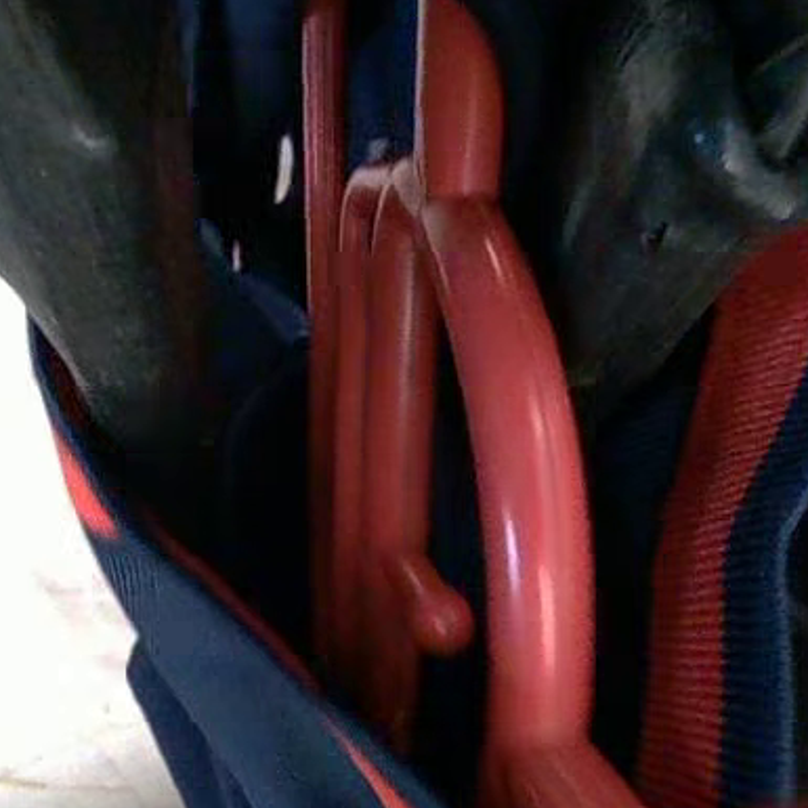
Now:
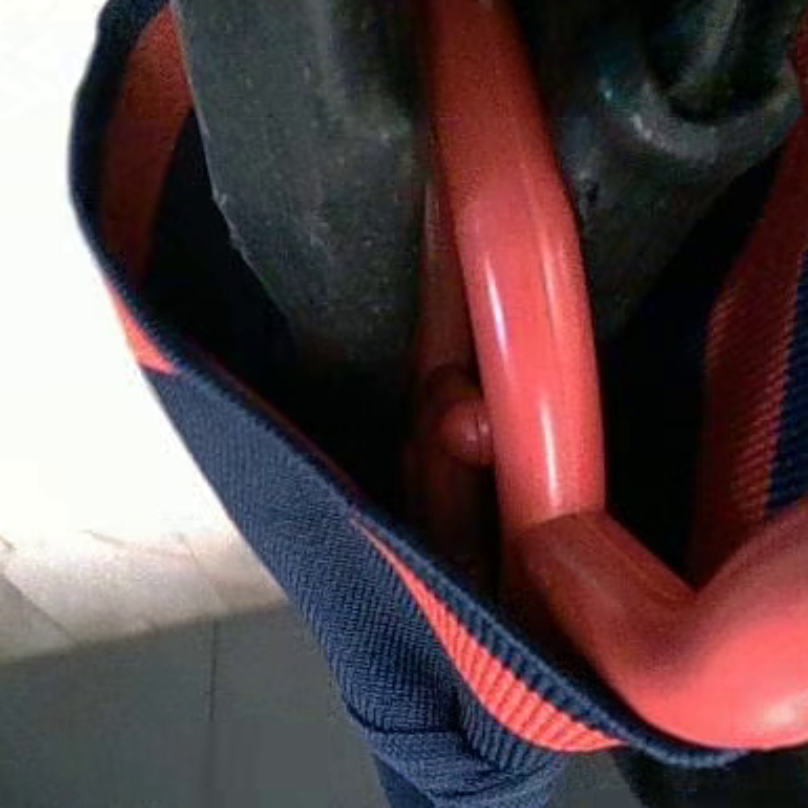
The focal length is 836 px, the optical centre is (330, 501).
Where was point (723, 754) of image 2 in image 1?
on the gripper
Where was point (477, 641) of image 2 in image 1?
on the gripper
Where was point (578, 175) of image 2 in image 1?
on the gripper
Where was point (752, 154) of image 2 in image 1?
on the gripper
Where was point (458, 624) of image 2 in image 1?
on the gripper
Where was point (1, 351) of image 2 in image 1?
out of view
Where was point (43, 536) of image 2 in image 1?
out of view
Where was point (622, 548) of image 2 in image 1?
on the gripper
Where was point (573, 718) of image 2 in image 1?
on the gripper
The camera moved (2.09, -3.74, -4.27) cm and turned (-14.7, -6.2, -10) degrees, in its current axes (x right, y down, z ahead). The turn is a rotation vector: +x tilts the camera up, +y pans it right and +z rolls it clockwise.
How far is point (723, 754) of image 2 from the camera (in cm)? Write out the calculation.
In image 1: it moves with the camera, so can't triangulate
Estimated depth ≈ 6.3 cm
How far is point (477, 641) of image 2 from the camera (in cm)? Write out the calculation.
In image 1: it moves with the camera, so can't triangulate
Estimated depth ≈ 6.6 cm
